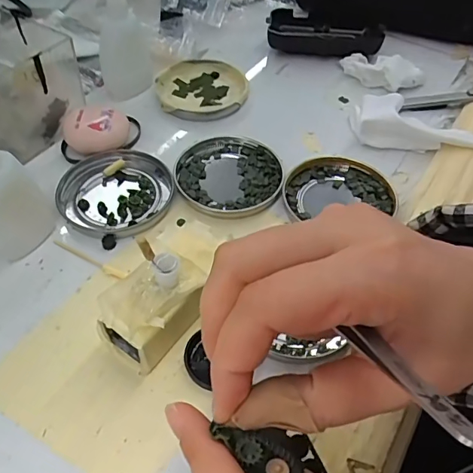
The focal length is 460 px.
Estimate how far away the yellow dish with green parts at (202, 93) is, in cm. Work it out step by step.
Edge pixels: (155, 90), (249, 90)
Real size ≈ 8.3 cm
Size in the image = 249 - 155 = 94 px
Distance from the camera = focal length * real size / size in the image = 460 * 8.3 / 94 = 40.6 cm
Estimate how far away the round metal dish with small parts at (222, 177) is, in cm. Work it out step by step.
Edge pixels: (174, 177), (283, 177)
Real size ≈ 8.1 cm
Size in the image = 283 - 174 = 109 px
Distance from the camera = focal length * real size / size in the image = 460 * 8.1 / 109 = 34.2 cm
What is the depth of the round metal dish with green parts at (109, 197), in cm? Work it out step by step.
Edge pixels: (54, 194), (173, 194)
Real size ≈ 8.5 cm
Size in the image = 173 - 54 = 119 px
Distance from the camera = focal length * real size / size in the image = 460 * 8.5 / 119 = 32.9 cm
